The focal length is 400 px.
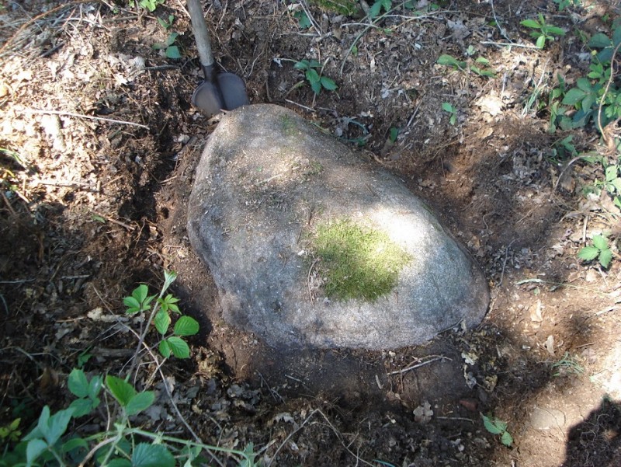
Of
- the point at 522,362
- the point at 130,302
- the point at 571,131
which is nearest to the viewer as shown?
the point at 130,302

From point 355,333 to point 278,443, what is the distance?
74cm

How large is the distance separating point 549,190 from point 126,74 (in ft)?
10.4

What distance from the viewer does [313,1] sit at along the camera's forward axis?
335cm

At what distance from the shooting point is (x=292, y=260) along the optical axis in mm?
2443

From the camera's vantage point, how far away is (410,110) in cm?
315

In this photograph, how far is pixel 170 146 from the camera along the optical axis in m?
3.16

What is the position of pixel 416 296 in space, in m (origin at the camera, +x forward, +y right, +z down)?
(2.38, 0.63, 0.37)

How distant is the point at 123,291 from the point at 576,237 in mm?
2878

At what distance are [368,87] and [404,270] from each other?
65.2 inches

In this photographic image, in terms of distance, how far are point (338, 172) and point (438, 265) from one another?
34.7 inches

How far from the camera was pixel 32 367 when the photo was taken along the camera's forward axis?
2.03 meters

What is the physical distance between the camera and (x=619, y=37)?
8.62 feet

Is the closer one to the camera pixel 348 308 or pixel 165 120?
pixel 348 308

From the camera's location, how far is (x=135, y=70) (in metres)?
3.06

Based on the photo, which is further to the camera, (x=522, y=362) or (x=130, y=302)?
(x=522, y=362)

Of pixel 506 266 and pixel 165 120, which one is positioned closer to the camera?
pixel 506 266

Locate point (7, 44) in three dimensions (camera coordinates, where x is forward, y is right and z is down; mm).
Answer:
(2830, -2138, -1330)

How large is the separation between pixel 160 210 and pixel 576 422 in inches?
114

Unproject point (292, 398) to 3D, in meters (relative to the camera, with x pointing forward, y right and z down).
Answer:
(2.33, -0.11, 0.95)

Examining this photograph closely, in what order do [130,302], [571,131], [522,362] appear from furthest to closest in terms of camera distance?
[571,131]
[522,362]
[130,302]

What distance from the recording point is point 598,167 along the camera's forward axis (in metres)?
2.69

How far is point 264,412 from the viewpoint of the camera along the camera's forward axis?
7.20 feet
